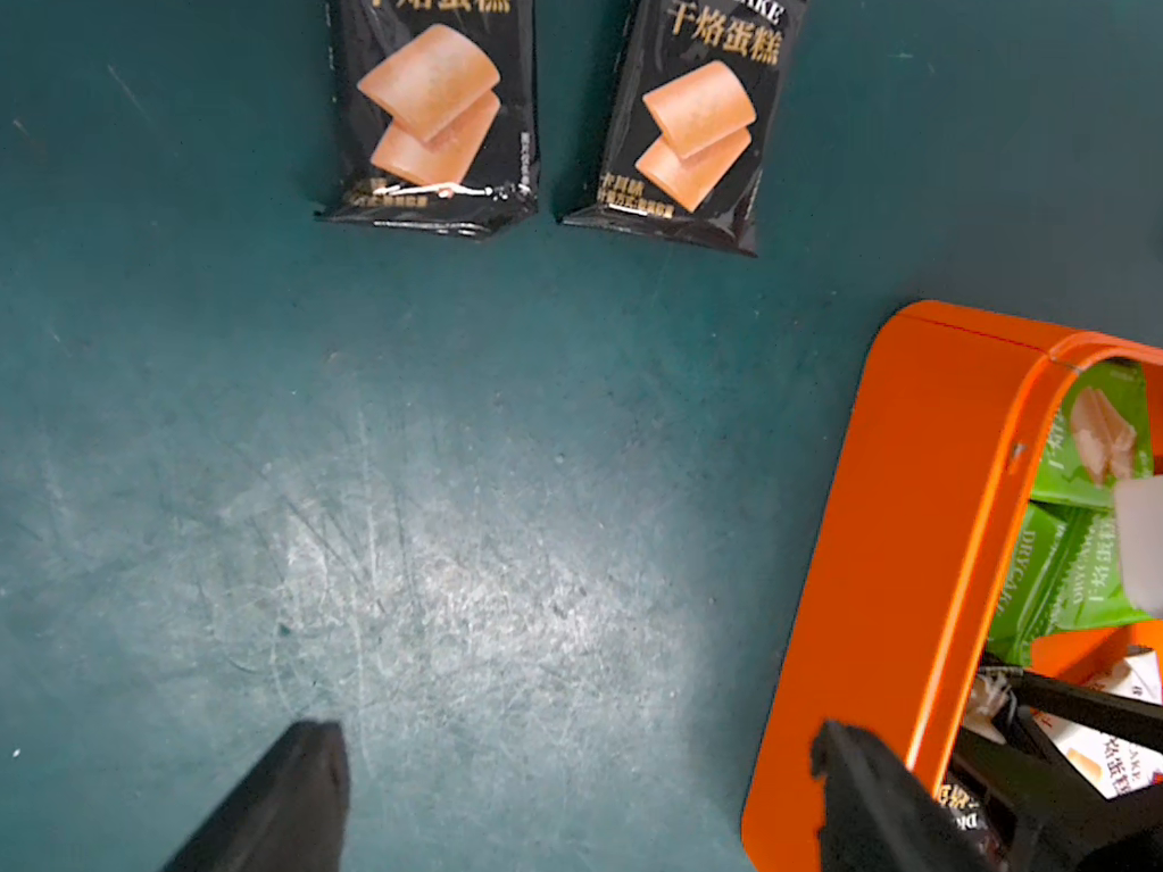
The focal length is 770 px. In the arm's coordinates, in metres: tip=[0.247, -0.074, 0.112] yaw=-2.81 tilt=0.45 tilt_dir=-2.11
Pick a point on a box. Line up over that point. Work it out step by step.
Box: pixel (896, 507)
Going straight down, the gripper lands at: (441, 486)
Gap right in the image ≈ 0.118 m
Gap up in the image ≈ -0.012 m
Image right, in the arm's axes = (cos(yaw), sin(yaw)) = (cos(-2.81), sin(-2.81)) = (-0.946, -0.326)
Image up, in the arm's axes = (-sin(yaw), cos(yaw)) = (0.326, -0.946)
Move = gap right × image right + gap up × image up = 0.118 × (-0.946, -0.326) + (-0.012) × (0.326, -0.946) = (-0.116, -0.027) m
New position = tip + move = (0.247, -0.074) + (-0.116, -0.027) = (0.131, -0.101) m
Distance to move = √((-0.116)² + (-0.027)²) = 0.119 m
Lined up to begin with (within 0.02 m)? 0.119 ≥ 0.02, so no
